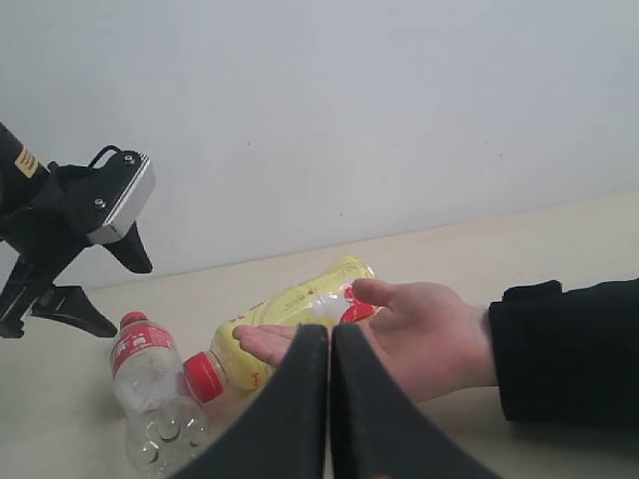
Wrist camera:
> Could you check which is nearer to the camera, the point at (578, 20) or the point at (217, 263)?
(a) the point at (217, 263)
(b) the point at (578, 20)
b
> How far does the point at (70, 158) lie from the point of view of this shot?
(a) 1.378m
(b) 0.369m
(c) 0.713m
c
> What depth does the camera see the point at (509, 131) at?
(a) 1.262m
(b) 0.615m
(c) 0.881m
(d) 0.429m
b
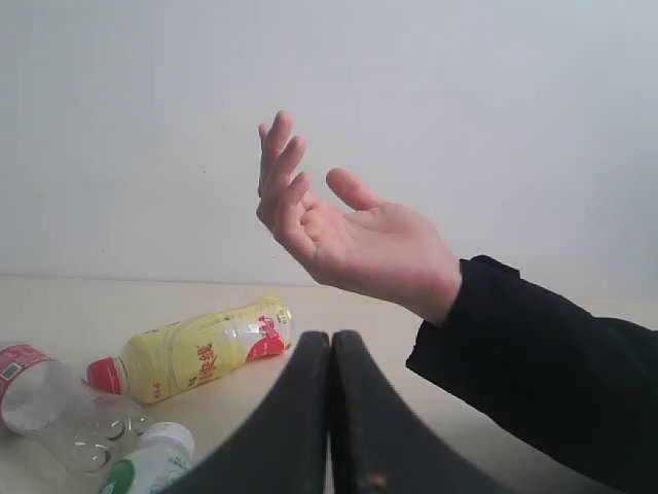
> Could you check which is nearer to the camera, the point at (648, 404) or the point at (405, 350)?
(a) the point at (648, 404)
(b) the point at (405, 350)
a
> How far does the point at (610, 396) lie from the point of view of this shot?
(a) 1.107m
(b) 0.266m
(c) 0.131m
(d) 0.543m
b
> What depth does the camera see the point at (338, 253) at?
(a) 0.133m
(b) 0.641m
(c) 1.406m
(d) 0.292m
d
